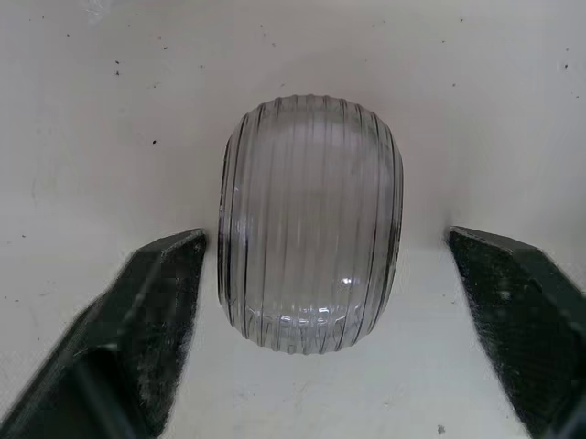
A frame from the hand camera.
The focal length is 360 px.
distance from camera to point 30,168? Close to 0.100 metres.
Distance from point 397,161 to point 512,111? 0.043 metres
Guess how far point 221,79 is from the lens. It's 0.099 metres away.
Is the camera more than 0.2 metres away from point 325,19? No.
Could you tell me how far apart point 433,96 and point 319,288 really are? Somewhere around 0.064 metres.
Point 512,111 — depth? It's roughly 0.103 metres from the lens.
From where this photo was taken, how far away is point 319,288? I'd estimate 0.082 metres.
